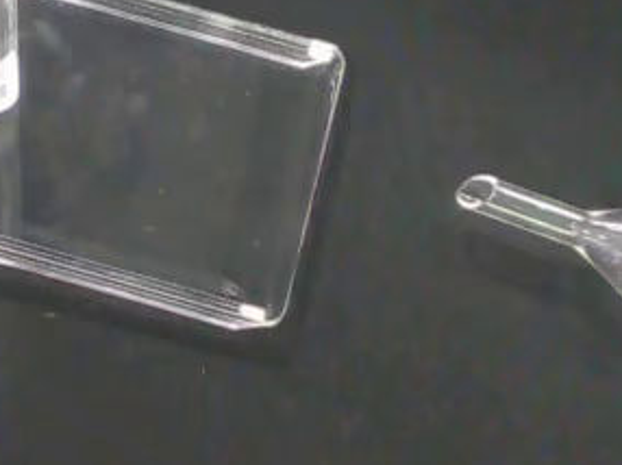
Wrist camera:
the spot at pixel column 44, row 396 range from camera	356 mm
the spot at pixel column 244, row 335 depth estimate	374 mm
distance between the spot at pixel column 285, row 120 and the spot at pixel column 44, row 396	111 mm
